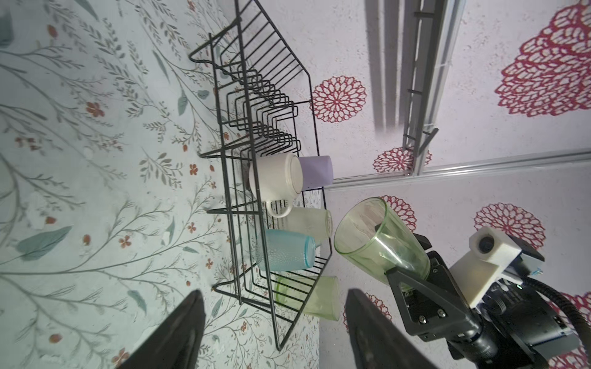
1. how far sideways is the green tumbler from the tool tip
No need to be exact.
The left-right offset of the green tumbler with respect to the end effector is 11 centimetres to the right.
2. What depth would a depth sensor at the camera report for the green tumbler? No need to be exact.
From the viewpoint of this photo, the green tumbler is 22 centimetres away.
